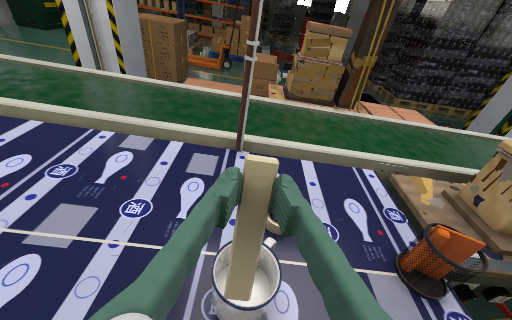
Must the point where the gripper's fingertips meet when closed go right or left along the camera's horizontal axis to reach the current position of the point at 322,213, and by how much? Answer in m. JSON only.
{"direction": "right", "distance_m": 0.145}

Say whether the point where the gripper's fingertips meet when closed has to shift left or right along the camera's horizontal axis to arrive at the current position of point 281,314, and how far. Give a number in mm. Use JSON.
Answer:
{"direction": "right", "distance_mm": 36}

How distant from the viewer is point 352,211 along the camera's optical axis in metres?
0.491

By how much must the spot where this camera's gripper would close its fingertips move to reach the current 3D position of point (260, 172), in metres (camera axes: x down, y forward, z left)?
(-0.014, -0.012, -0.003)

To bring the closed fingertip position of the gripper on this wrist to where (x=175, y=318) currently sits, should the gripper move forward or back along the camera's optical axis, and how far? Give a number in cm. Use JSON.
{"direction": "forward", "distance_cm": 10.8}

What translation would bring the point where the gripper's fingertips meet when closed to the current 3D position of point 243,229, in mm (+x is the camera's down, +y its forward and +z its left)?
(35, 6, 11)

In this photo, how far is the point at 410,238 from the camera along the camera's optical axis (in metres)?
0.454

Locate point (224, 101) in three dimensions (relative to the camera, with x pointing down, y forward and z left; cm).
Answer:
(-23.7, 87.8, 12.8)

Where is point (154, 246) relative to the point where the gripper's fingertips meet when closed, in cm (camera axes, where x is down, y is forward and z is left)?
(11.9, 18.0, 16.7)

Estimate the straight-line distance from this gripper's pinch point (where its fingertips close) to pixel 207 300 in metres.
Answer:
0.229

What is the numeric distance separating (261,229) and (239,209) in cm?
2.6

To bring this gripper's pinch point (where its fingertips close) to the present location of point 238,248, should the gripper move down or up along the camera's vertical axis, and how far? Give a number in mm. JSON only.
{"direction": "down", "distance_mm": 53}

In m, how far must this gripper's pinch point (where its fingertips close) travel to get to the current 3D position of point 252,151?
0.490

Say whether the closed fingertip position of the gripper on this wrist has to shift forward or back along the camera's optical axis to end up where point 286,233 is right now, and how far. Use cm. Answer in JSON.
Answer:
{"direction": "back", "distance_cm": 3.2}

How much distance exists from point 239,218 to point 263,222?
20mm

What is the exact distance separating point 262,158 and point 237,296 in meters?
0.143

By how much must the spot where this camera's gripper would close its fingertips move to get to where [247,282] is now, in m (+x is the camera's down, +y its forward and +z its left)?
(0.091, 0.027, 0.008)

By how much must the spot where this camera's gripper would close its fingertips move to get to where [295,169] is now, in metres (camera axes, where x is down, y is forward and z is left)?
(0.002, 0.409, -0.106)

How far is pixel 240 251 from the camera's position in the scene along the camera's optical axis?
18.9 centimetres

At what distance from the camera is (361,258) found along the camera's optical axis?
398 mm
